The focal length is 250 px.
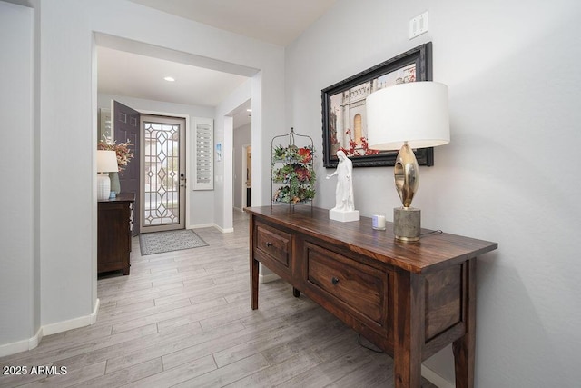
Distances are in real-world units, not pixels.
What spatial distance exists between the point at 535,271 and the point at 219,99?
516 cm

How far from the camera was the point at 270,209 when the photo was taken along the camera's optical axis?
2189 millimetres

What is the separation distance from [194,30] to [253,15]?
22.9 inches

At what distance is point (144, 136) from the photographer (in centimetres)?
507

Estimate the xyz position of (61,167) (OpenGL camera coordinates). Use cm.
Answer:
(-171, 20, -187)

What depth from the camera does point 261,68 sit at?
9.02 feet

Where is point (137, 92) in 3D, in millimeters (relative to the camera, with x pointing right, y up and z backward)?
(-2752, 1829, -4516)

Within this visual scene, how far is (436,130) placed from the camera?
1.06m

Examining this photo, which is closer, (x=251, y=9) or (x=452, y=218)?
(x=452, y=218)

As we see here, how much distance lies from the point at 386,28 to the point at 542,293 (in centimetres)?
170

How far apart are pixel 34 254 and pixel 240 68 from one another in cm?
236

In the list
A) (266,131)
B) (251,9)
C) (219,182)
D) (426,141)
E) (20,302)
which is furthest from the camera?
(219,182)

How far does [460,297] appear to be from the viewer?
1.12m

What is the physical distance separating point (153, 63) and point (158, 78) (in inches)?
22.7

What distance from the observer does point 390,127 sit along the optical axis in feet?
3.56

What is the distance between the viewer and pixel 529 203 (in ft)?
3.53

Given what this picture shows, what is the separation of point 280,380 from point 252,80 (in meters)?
2.90

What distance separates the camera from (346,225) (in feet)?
4.83

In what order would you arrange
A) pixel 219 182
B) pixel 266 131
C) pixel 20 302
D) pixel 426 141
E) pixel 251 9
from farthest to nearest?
pixel 219 182, pixel 266 131, pixel 251 9, pixel 20 302, pixel 426 141

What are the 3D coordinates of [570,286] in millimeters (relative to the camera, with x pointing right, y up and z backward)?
(1091, -361, -978)

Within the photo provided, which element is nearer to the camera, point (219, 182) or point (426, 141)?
point (426, 141)

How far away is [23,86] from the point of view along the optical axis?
5.44 ft
